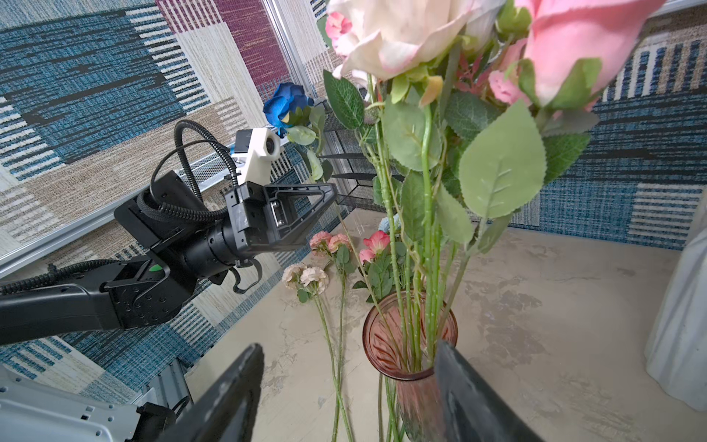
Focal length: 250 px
Could you estimate how far the surface at (404,206) is from the camera? A rough figure will do.
around 0.21m
Distance of the surface at (122,285) relative to the surface at (408,95)? A rough figure will do.
around 0.35m
Please tell me the depth of the surface at (360,297) as seen from the camera. A rough figure will do.
around 0.62m
Tell which is farther away: the surface at (196,349) or the surface at (408,95).
the surface at (196,349)
